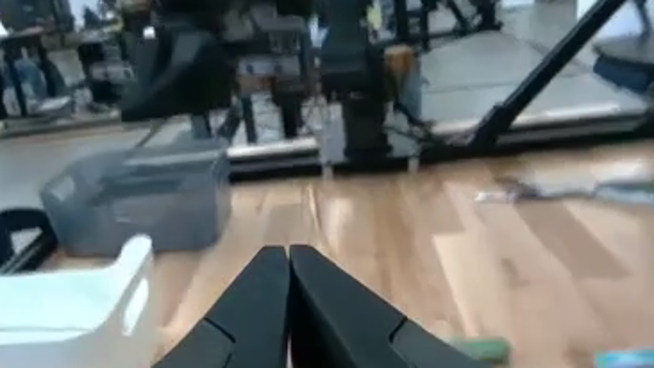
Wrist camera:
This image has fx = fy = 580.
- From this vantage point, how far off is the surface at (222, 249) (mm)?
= 574
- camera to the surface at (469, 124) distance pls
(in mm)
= 768
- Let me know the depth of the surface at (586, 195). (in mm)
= 597
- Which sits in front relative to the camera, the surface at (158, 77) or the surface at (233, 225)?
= surface at (158, 77)
